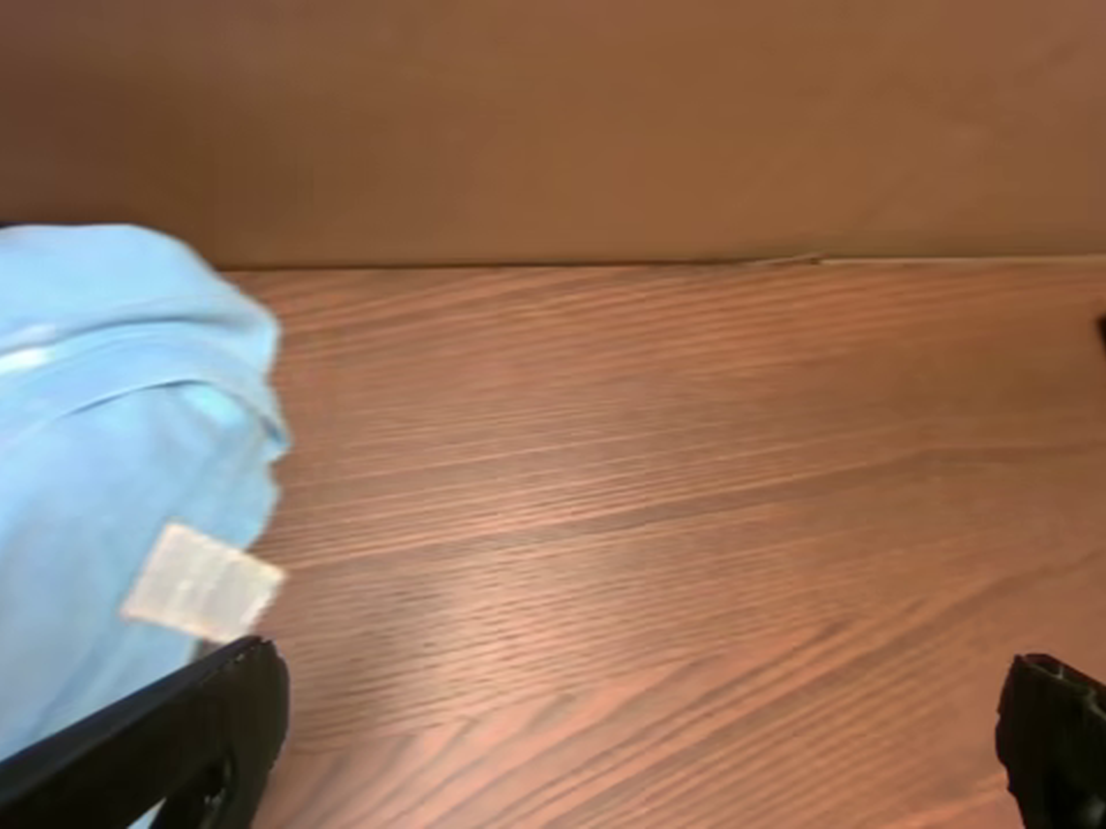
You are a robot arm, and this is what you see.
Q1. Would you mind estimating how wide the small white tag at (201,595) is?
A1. 2.7 cm

